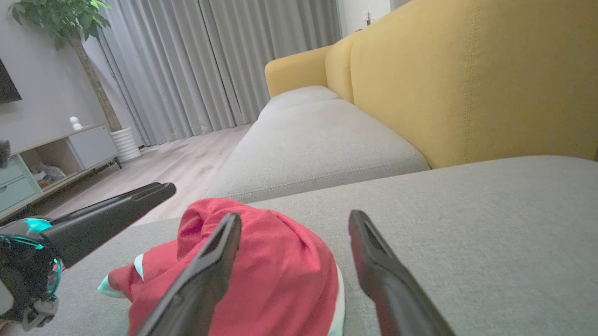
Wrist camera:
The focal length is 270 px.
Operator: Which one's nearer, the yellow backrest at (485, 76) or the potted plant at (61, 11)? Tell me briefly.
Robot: That's the yellow backrest.
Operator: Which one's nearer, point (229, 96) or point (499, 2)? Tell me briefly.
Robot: That's point (499, 2).
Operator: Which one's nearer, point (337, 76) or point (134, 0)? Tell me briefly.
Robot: That's point (337, 76).
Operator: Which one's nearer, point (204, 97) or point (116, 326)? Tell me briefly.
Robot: That's point (116, 326).
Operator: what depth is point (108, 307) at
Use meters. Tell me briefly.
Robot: 0.26 meters.
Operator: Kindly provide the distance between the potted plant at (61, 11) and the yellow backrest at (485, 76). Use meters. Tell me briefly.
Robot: Just about 3.57 meters.
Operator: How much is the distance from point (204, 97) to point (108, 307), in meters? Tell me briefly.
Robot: Straight line: 3.68 meters.
